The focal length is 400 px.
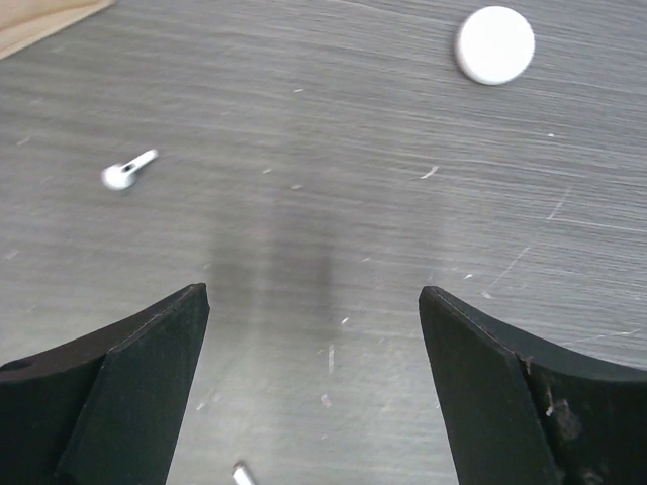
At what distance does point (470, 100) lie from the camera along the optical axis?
0.268 m

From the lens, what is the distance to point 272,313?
0.249 m

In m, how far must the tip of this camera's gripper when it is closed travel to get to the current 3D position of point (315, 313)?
0.105

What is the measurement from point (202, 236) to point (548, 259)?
22.8 cm

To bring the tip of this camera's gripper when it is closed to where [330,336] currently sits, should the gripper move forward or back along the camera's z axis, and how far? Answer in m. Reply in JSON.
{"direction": "forward", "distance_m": 0.101}

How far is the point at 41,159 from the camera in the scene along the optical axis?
245mm

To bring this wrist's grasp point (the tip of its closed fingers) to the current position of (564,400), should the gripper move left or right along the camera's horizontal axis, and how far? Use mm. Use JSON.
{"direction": "right", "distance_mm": 41}

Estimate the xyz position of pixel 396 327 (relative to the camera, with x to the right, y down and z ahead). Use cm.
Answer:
(5.0, 5.2, 25.4)

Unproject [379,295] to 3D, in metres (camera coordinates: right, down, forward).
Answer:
(0.039, 0.031, 0.255)

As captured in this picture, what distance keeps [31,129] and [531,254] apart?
1.088 feet

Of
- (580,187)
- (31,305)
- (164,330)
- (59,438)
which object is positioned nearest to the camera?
(59,438)

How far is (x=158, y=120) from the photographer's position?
0.252 meters

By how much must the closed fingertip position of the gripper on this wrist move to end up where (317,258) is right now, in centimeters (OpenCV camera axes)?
(0.2, -1.1, 10.4)

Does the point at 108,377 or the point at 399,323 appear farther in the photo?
the point at 399,323

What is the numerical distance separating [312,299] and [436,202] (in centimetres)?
10.3

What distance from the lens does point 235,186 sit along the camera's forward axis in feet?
0.829

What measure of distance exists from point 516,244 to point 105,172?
26.9 cm

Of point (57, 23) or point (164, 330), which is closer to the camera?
point (164, 330)

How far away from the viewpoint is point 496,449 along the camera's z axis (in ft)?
0.282

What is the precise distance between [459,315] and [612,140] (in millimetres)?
252

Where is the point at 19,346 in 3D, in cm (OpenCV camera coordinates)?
(-18.0, 6.0, 23.7)

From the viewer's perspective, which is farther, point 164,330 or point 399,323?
point 399,323

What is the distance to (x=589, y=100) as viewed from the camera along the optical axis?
0.275m

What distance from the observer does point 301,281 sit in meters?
0.252

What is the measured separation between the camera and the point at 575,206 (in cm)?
26.9

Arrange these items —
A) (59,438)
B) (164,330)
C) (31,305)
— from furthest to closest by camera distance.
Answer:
(31,305) → (164,330) → (59,438)

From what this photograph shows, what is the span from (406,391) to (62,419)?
21.9cm
